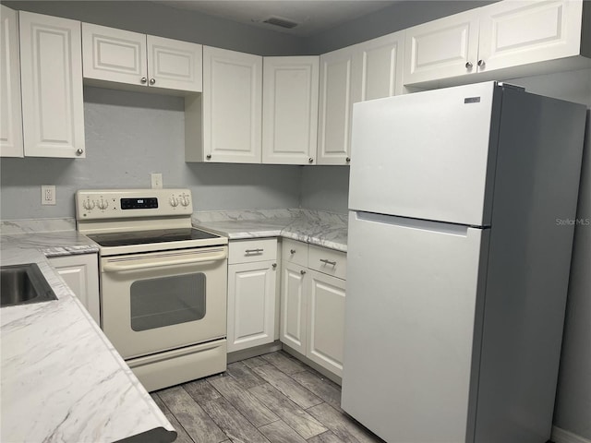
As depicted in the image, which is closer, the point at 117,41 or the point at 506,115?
the point at 506,115

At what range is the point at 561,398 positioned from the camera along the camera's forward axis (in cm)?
219

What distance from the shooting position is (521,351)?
190cm

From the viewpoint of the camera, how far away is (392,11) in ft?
9.70

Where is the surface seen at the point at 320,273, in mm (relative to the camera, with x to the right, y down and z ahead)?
(151, 309, 2684)

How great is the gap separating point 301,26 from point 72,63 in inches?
66.1

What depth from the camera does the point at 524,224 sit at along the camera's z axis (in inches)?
70.7

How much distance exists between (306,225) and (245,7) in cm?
152

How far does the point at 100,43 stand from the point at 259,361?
7.06 feet

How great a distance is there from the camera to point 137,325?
2.48m

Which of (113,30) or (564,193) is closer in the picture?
(564,193)

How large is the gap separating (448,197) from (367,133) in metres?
0.52

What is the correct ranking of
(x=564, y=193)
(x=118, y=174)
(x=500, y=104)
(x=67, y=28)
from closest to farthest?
1. (x=500, y=104)
2. (x=564, y=193)
3. (x=67, y=28)
4. (x=118, y=174)

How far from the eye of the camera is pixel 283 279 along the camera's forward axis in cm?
300

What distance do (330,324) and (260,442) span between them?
0.77 m

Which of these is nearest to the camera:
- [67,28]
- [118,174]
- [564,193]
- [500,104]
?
[500,104]

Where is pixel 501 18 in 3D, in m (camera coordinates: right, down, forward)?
(0.92, -0.90, 2.01)

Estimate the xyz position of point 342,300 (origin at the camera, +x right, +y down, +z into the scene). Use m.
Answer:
(0.26, 0.45, 2.55)

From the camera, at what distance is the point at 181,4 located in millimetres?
2949

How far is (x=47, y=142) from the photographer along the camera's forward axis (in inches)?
94.4

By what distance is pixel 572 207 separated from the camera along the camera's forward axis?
6.68 feet

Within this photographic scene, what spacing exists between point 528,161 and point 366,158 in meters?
0.66

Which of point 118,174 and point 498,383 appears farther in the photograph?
point 118,174
